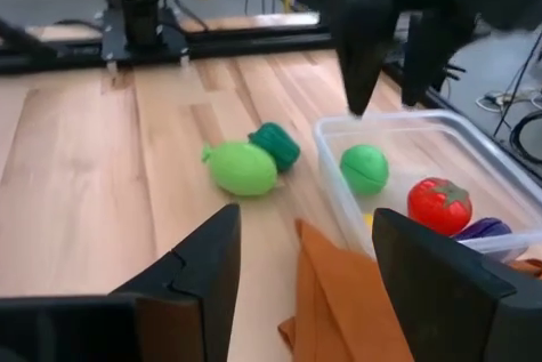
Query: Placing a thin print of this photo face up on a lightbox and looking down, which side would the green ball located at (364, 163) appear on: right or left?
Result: Right.
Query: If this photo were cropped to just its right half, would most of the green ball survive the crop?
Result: Yes.
